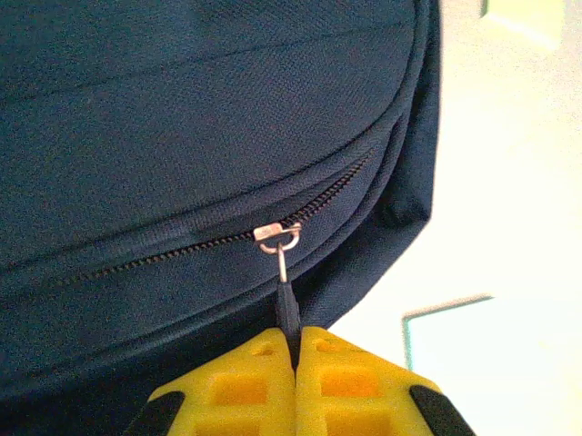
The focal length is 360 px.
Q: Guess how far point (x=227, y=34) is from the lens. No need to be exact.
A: 112 millimetres
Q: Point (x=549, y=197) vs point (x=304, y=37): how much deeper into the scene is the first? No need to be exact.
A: 157 millimetres
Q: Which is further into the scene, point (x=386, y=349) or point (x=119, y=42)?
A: point (x=386, y=349)
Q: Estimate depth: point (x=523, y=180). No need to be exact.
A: 265 millimetres
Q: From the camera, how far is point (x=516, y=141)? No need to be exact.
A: 264 millimetres
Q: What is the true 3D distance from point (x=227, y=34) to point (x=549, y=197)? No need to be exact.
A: 278 millimetres
